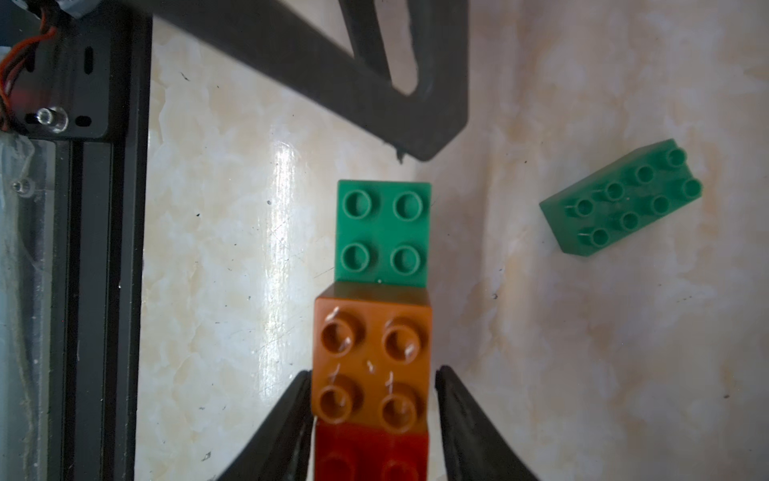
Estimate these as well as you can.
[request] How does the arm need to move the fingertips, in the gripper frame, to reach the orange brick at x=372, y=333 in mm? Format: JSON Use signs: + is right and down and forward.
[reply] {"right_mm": -2, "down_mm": -32, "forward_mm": -7}
